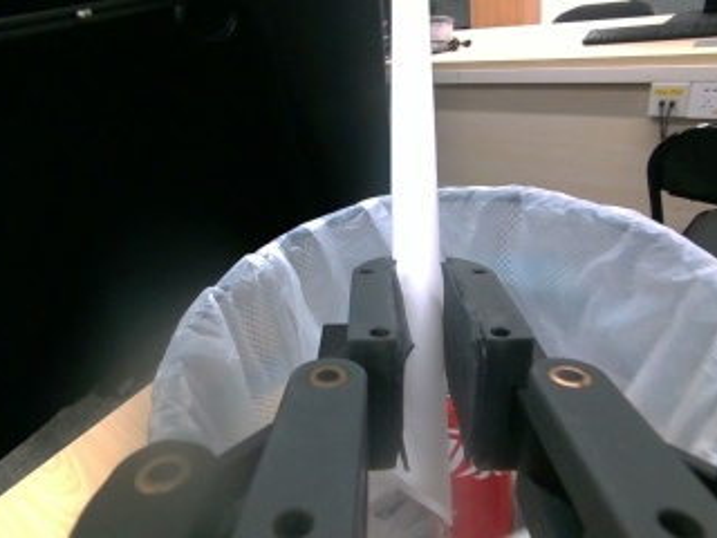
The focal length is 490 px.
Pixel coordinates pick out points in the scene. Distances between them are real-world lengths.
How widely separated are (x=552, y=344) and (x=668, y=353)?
0.306 ft

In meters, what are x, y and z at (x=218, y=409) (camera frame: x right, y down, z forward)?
(-0.064, 0.064, 0.225)

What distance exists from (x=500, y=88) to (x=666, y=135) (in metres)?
0.49

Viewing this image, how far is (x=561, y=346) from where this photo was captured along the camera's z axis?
297 mm

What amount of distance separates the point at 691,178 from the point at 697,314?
79.0cm

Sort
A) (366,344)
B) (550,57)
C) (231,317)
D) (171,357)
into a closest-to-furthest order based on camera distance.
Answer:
(366,344) < (171,357) < (231,317) < (550,57)

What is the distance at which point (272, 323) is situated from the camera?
0.917 feet

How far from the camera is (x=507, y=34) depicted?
69.68 inches

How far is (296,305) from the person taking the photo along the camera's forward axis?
0.950 ft

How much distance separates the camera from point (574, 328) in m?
0.28

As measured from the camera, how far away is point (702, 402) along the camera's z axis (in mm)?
171

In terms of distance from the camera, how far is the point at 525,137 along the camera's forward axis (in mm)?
1543

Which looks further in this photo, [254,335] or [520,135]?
[520,135]

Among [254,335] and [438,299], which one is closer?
[438,299]

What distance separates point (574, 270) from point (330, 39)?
115.7 centimetres

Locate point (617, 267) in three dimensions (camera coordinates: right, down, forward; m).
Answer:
(0.133, -0.001, 0.244)

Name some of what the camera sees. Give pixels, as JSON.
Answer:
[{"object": "white strip", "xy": [415, 169]}]

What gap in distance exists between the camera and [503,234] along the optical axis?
0.964 feet
